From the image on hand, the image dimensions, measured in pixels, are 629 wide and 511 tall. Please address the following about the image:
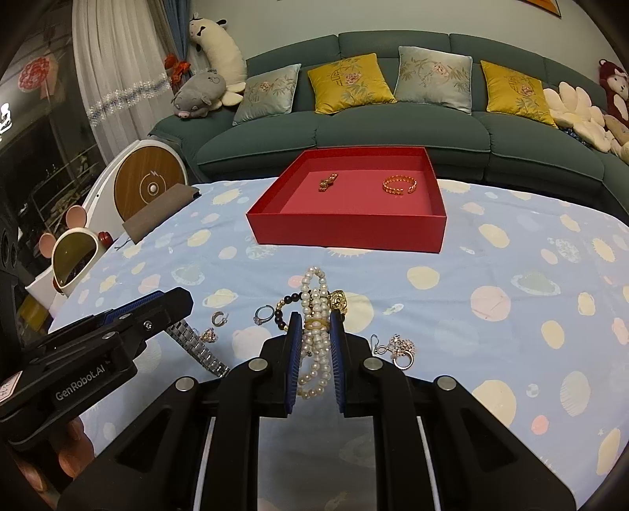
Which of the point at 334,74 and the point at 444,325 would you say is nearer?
the point at 444,325

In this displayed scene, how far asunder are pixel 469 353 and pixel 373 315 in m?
0.10

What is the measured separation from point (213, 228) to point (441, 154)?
2.589ft

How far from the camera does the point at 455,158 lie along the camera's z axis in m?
0.72

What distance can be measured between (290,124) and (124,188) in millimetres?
823

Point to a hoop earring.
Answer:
(220, 318)

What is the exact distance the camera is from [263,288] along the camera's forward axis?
263 mm

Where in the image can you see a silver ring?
(263, 315)

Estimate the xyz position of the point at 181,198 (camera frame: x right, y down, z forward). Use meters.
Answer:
(-0.314, -0.133, 0.501)

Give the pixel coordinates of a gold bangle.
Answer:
(399, 186)

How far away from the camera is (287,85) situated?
1.12 metres

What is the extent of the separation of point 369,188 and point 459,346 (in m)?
0.29

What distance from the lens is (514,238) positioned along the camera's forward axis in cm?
23.7

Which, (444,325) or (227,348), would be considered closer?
(444,325)

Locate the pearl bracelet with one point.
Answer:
(315, 315)

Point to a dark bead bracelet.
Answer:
(283,311)

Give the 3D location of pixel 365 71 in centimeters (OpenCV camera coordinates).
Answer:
(26.5, -95.4, 97.6)

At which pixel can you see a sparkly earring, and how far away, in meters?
(397, 348), 0.182 meters

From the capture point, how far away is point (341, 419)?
148 mm

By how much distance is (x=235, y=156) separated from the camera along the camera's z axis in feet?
3.39

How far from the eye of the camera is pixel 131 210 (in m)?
0.88

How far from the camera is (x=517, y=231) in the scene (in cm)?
24.3

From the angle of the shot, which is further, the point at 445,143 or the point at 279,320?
the point at 445,143
